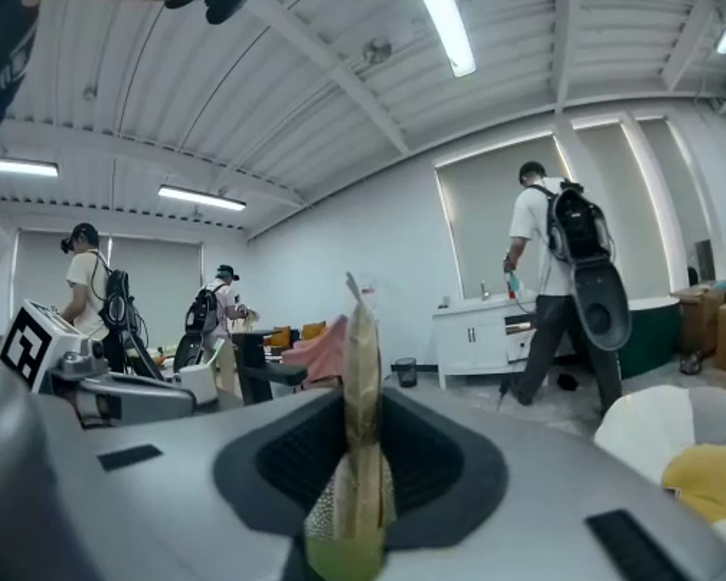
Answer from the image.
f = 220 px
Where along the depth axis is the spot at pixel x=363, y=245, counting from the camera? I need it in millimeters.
The camera is 3023 millimeters from the spot at pixel x=363, y=245.
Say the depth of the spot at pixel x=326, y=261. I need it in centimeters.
Roughly 338.6 centimeters from the viewpoint.
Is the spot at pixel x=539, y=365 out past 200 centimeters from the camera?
No.
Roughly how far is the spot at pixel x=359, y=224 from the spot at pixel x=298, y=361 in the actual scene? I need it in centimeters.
Roughly 201.4 centimeters in a straight line.
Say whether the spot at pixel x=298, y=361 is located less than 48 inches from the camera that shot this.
No.
